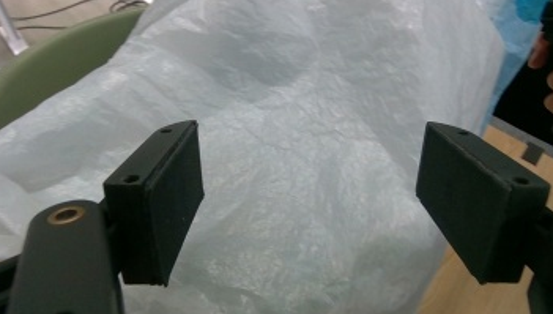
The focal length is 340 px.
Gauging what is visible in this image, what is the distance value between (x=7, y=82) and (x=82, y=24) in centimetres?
5.8

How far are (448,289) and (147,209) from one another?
326mm

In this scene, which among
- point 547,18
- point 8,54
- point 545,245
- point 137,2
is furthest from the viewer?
point 137,2

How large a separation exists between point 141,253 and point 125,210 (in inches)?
0.42

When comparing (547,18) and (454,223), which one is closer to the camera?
(454,223)

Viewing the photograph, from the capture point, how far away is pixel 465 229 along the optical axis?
0.08m

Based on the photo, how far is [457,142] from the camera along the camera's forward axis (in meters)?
0.09

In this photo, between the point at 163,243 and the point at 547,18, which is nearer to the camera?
the point at 163,243

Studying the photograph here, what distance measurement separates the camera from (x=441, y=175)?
96mm

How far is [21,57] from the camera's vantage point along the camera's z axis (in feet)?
0.57

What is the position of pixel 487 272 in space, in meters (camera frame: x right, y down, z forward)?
(0.049, 0.027, 0.077)

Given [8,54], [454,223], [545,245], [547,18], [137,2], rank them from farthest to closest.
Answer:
1. [137,2]
2. [8,54]
3. [547,18]
4. [454,223]
5. [545,245]

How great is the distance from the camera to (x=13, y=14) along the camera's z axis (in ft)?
5.90

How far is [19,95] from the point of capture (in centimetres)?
16.9

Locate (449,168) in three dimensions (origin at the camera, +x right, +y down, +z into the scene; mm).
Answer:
(48, 3, 92)

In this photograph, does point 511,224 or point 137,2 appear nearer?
point 511,224

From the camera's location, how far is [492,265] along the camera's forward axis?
0.250ft

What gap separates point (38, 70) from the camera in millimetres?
180

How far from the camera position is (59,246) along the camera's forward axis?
6.2cm

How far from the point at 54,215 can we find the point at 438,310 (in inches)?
12.72

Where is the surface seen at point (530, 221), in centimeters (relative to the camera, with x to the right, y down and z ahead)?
(5.5, 1.4, 7.2)

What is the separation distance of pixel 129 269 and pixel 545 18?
0.793ft

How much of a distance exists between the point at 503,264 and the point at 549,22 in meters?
0.18
